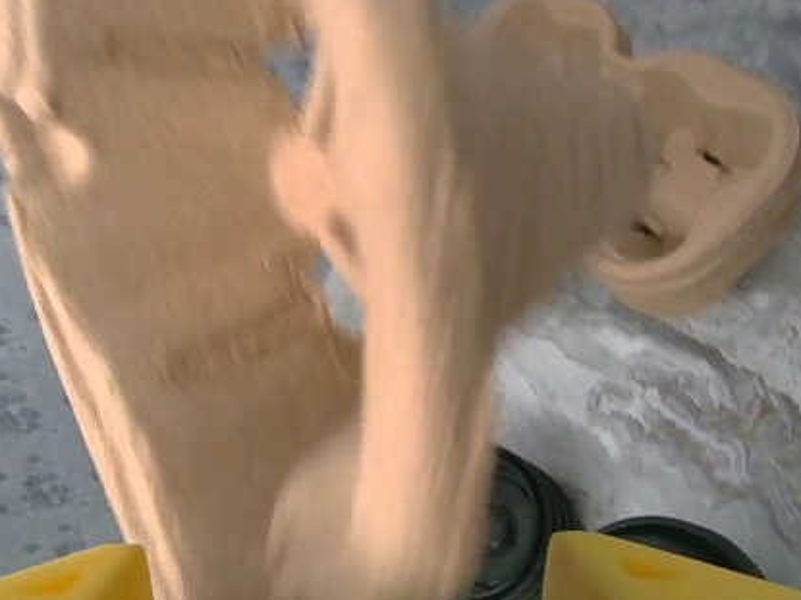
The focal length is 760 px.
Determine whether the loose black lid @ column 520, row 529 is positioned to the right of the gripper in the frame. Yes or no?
Yes
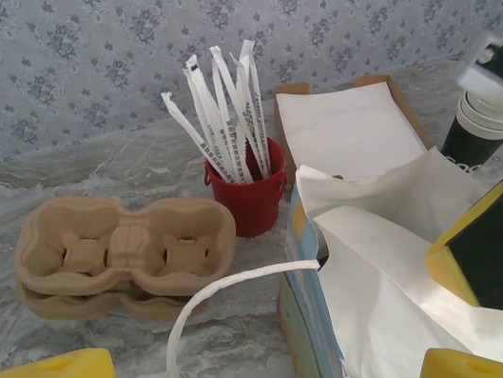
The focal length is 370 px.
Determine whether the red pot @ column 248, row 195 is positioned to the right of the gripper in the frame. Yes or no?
No
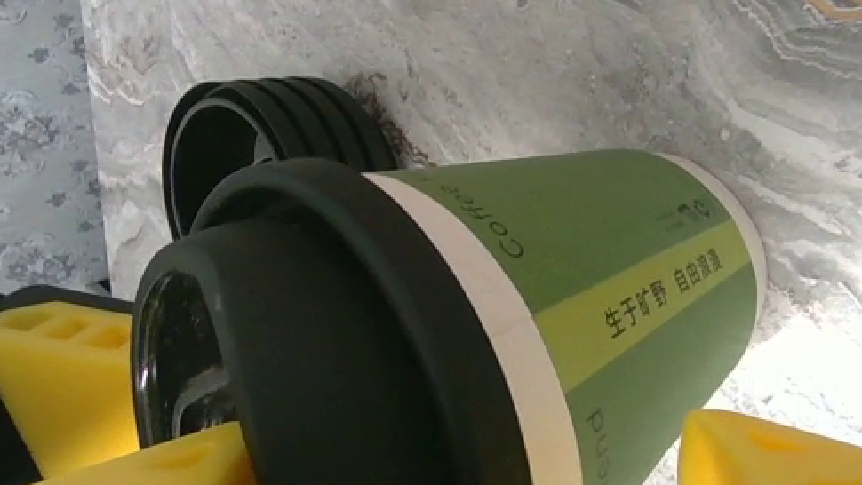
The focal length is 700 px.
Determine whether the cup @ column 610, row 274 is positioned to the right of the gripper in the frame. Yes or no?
Yes
